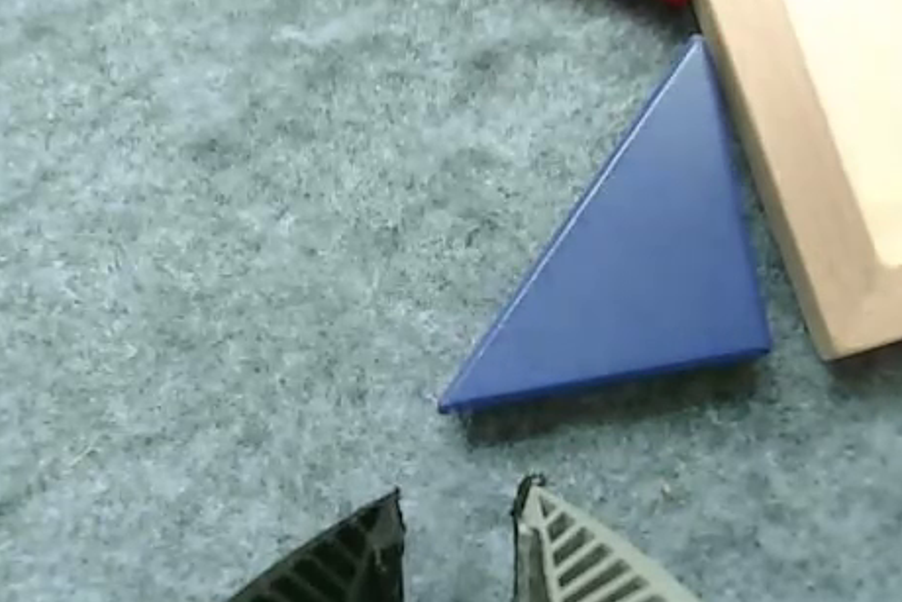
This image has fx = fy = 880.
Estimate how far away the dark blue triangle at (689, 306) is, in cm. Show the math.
Real span ~ 3.3 cm
Endpoints: (568, 222), (759, 355)
Span in the image = sqrt((759 - 568)**2 + (355 - 222)**2) = 233 px
Depth = focal length * real span / span in the image = 880 * 3.3 / 233 = 12.5 cm
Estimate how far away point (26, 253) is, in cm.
15.0
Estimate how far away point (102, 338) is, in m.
0.147
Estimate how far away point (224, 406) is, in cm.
14.3
